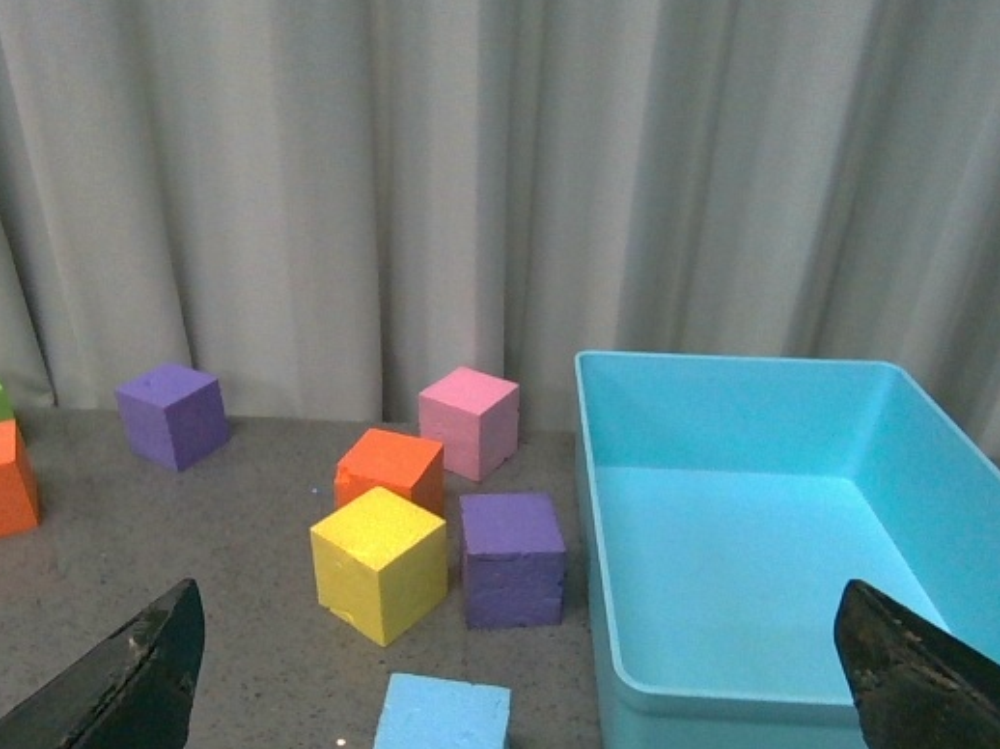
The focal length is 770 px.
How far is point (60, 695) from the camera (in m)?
0.076
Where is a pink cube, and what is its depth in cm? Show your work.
Location: (468, 410)
Opposite edges: (469, 369), (469, 477)
Apparent size = 477 - 369 = 108 px
Actual size ~ 9.1 cm
Depth = focal length * actual size / apparent size = 770 * 9.1 / 108 = 64.9 cm
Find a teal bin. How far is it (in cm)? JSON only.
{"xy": [746, 485], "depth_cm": 61.6}
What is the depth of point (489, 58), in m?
0.543
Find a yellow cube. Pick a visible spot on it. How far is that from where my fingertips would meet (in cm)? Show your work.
Where the fingertips would meet: pixel (501, 601), depth ~ 10.0 cm
Yellow cube: pixel (377, 553), depth ~ 44.7 cm
Ahead = object depth - fingertip depth = 44.7 - 10.0 = 34.7 cm
Right of the fingertips ~ -4.5 cm
Down from the fingertips ~ 5.0 cm
Straight-line distance = sqrt(ahead**2 + right**2 + down**2) = sqrt(34.7**2 + (-4.5)**2 + 5.0**2) = 35.3 cm
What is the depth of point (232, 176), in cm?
61.5
